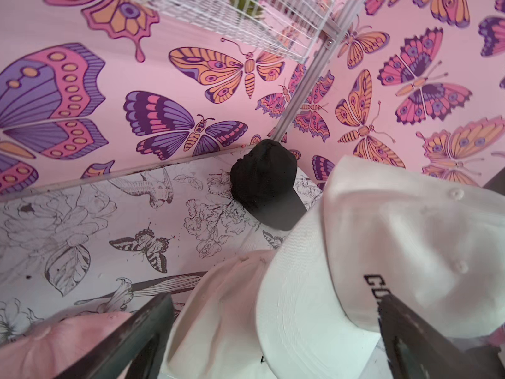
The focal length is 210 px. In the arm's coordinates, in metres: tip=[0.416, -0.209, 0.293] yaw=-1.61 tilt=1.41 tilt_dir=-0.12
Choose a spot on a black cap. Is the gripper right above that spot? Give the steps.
Black cap: at (266, 183)
Where the gripper would land: below the image
Error right in the image ≈ 0.070 m
Error up in the image ≈ 0.352 m
Image right, in the arm's axes = (cos(yaw), sin(yaw)) = (cos(-1.61), sin(-1.61)) = (-0.039, -0.999)
Image up, in the arm's axes = (-sin(yaw), cos(yaw)) = (0.999, -0.039)
Move = error right × image right + error up × image up = 0.070 × (-0.039, -0.999) + 0.352 × (0.999, -0.039) = (0.349, -0.084) m
Goal = tip + move = (0.416, -0.209) + (0.349, -0.084) = (0.765, -0.293) m
Distance to move = √(0.349² + (-0.084)²) = 0.359 m
Lined up (within 0.02 m)? 0.359 ≥ 0.02, so no
